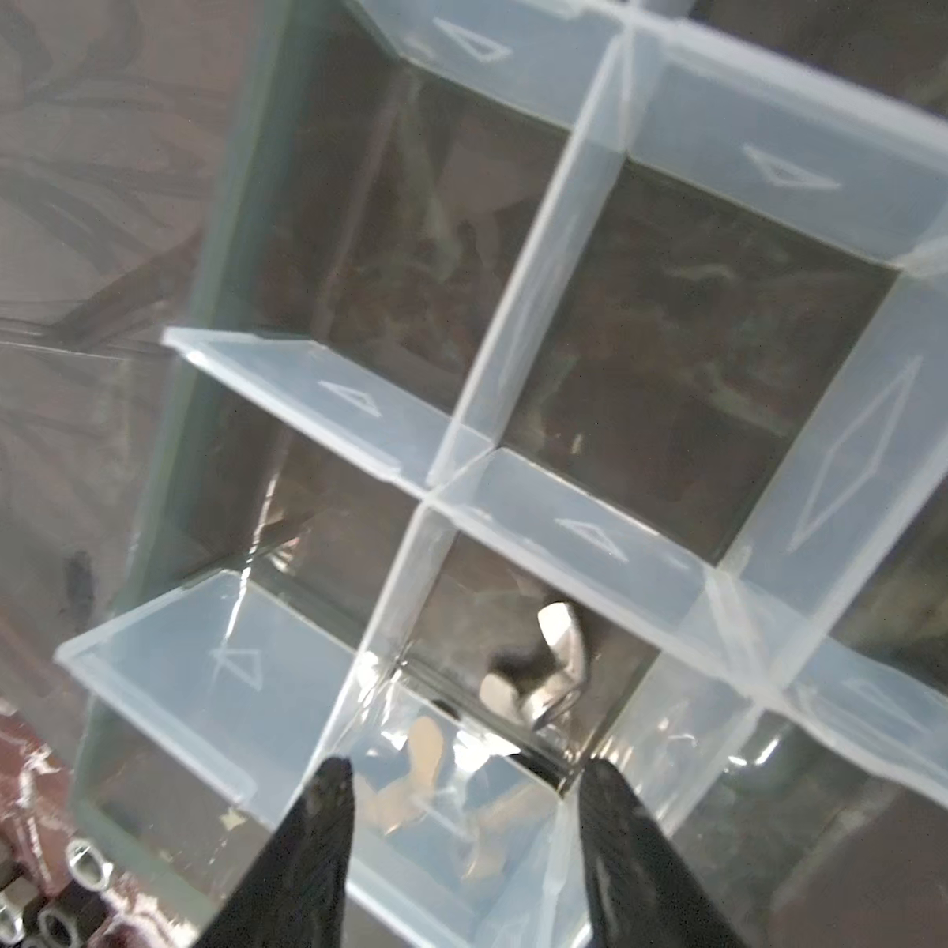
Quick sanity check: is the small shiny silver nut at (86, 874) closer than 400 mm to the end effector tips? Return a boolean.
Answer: True
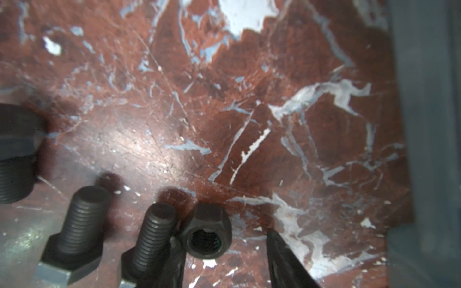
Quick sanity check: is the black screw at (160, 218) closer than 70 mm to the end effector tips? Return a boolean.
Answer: True
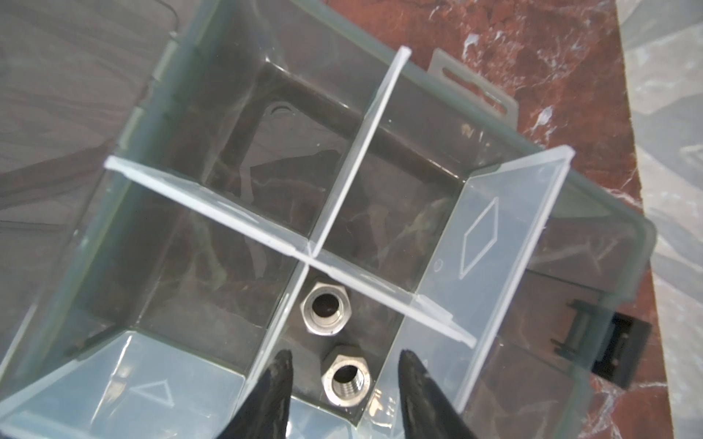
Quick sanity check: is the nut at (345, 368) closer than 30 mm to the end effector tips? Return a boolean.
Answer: False
